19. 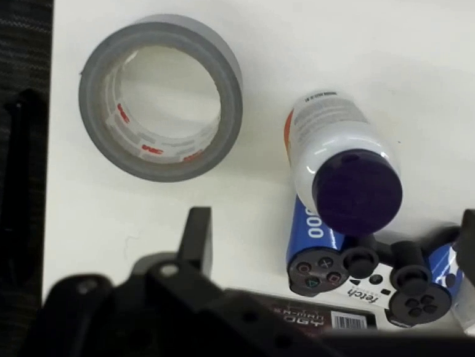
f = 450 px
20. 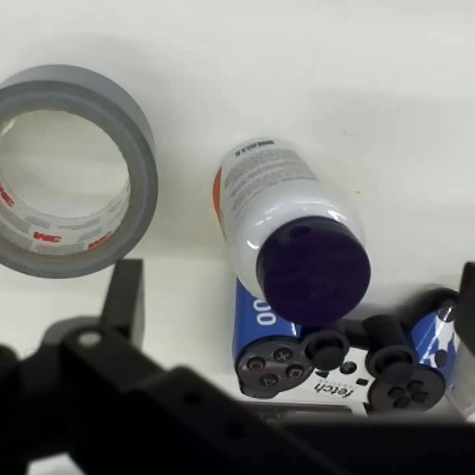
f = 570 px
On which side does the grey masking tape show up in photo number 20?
left

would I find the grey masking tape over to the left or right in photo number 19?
left

